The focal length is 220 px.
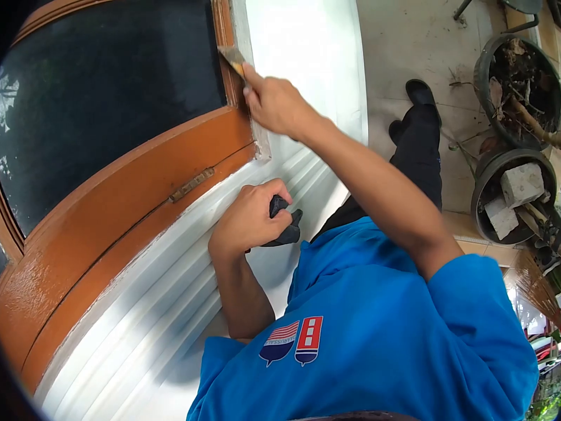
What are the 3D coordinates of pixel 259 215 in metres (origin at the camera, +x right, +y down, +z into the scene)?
(-0.026, 0.006, 0.272)

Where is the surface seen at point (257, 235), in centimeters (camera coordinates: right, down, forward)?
(-3.0, 3.1, 27.0)

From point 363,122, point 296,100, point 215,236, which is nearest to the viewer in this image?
point 296,100

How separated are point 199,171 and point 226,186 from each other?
5.2 centimetres

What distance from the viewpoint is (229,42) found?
0.869 ft

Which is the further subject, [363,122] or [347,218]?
[363,122]

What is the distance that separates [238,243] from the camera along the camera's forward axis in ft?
0.868

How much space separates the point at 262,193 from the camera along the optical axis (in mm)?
280

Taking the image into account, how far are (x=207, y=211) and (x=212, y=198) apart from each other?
0.029 m

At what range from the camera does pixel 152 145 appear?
226mm

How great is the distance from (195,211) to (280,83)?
0.692 ft

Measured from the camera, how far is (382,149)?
0.986 metres

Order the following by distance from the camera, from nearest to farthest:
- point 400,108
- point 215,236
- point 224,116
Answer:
point 215,236 → point 224,116 → point 400,108

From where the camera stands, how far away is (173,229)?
0.260 meters

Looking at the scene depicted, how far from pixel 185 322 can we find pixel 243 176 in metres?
0.253

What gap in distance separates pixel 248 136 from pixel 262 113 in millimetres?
117

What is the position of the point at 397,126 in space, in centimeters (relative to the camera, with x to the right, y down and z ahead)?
(51.5, -37.6, 81.1)

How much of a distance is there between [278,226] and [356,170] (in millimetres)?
122

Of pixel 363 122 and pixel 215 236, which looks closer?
pixel 215 236

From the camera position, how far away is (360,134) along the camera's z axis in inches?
27.01

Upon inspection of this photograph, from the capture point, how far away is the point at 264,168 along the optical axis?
0.382m

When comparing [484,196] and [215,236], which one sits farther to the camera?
[484,196]

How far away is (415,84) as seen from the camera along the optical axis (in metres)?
0.647
